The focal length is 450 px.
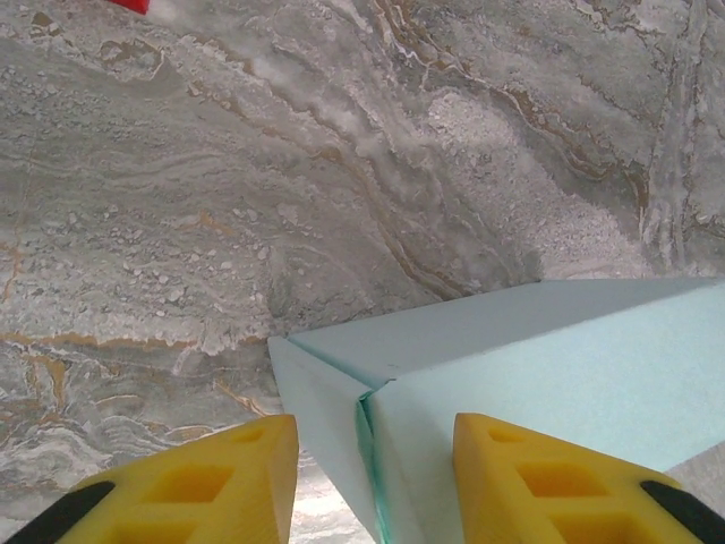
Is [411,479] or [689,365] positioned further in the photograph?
[689,365]

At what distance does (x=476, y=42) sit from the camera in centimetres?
23.6

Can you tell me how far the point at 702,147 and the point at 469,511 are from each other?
343 mm

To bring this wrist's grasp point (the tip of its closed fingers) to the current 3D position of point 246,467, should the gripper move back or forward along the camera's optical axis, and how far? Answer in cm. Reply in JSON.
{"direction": "back", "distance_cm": 2.5}

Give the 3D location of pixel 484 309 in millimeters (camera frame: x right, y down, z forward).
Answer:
(46, 15, 177)

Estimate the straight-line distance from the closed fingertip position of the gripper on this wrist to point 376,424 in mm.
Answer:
5

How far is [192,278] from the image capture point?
18.0 centimetres

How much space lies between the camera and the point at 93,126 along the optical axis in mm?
167

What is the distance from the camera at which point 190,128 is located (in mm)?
180

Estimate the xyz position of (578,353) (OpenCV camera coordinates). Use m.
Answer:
(0.057, 0.022, 0.120)

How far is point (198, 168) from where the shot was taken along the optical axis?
0.181 m

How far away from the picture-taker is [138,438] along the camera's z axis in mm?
171

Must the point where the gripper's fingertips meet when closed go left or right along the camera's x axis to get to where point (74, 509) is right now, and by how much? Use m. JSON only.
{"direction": "left", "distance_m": 0.040}

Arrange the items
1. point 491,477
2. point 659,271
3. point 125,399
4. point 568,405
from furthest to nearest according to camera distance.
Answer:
1. point 659,271
2. point 125,399
3. point 568,405
4. point 491,477

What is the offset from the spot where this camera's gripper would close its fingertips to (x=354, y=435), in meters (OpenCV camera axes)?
(-0.005, 0.003, 0.012)

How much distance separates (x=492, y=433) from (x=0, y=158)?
184mm

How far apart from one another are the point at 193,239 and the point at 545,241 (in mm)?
186

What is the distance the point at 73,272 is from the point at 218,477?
13.0 cm

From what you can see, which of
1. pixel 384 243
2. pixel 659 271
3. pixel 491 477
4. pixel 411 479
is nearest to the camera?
pixel 491 477

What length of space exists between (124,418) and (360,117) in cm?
16.3

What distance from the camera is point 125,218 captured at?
0.170 m

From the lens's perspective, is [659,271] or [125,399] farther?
[659,271]

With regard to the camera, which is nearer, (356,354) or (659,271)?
(356,354)

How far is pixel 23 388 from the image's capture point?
0.514 feet

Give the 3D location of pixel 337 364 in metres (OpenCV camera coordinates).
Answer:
(-0.009, 0.026, 0.128)

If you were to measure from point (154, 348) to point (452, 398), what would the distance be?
0.125 metres

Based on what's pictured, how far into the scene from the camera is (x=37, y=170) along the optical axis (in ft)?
0.524
